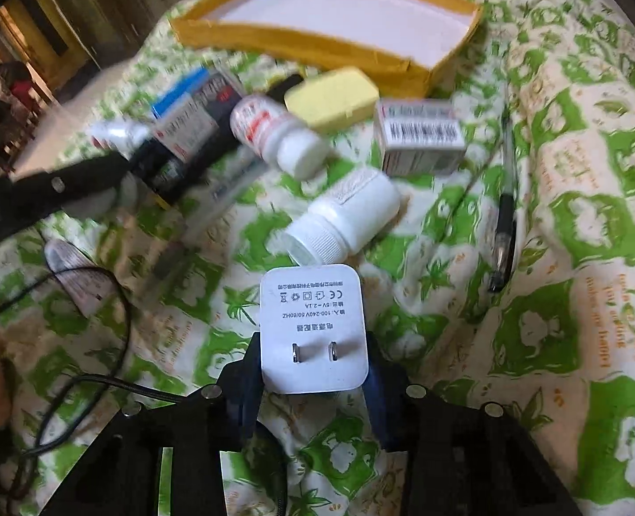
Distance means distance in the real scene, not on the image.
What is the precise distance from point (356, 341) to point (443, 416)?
0.045 metres

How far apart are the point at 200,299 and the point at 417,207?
5.24 inches

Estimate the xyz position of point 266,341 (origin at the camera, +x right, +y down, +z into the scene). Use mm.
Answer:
(-20, 32, 101)

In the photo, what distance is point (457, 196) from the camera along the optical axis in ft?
0.477

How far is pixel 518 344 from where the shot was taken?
0.254ft

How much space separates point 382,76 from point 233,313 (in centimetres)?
18.8

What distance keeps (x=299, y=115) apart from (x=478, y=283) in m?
0.153

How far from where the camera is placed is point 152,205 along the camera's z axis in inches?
6.80

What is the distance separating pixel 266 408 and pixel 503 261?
14.7 cm

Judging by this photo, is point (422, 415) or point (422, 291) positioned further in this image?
point (422, 291)

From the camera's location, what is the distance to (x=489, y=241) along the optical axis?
0.451 feet

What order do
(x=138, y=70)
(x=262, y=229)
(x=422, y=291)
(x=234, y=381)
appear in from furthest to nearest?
1. (x=138, y=70)
2. (x=262, y=229)
3. (x=422, y=291)
4. (x=234, y=381)

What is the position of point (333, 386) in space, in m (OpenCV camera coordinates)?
(0.006, 0.048, 0.094)

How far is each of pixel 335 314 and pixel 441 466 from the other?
0.230ft

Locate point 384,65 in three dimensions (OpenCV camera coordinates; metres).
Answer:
(0.048, -0.137, 0.154)

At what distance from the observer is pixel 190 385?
0.126 metres

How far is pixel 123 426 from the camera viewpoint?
51 millimetres

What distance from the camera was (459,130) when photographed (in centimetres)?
12.7

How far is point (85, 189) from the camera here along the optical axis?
0.301 feet

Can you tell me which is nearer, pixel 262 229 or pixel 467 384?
pixel 467 384

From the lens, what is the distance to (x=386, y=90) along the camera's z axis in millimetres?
173

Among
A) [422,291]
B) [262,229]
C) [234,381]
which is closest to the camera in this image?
[234,381]

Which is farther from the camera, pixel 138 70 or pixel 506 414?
pixel 138 70
